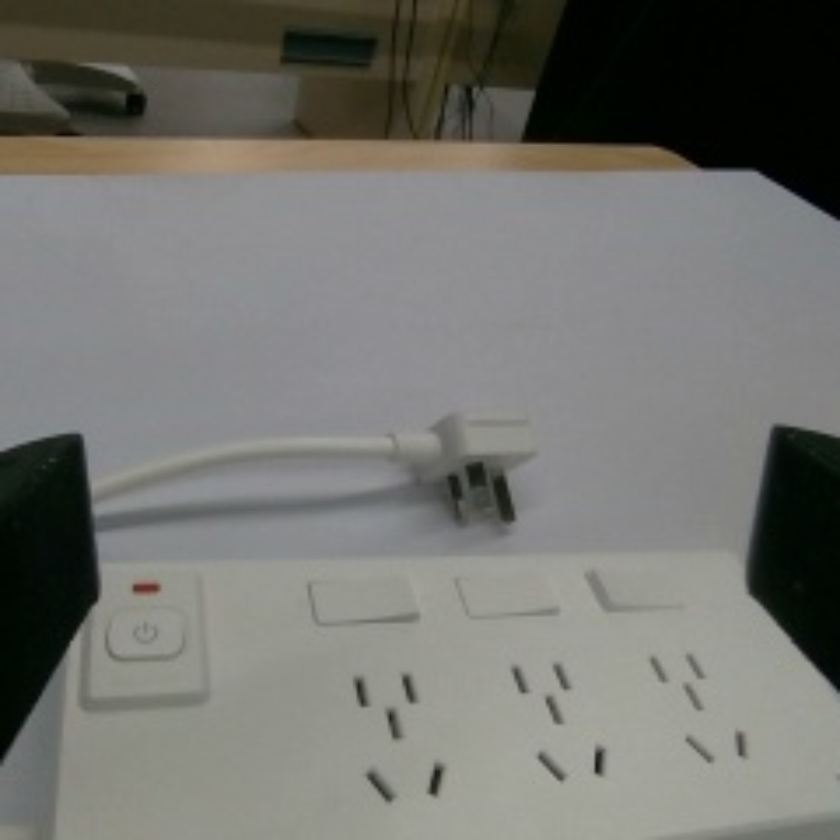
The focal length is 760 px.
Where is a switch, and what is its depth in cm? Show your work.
Position in the image: (145, 635)
Opposite edges: (106, 633), (183, 633)
Size in pixels = 183 − 106 = 77 px
Real size ≈ 1.8 cm
Depth = focal length × real size ÷ size in pixels = 760 × 1.8 ÷ 77 = 17.8 cm
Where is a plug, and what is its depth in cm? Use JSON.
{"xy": [477, 460], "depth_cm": 26.3}
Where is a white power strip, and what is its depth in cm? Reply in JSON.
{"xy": [460, 698], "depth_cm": 19.3}
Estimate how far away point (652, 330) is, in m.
0.419
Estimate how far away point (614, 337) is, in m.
0.405
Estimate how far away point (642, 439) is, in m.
0.341
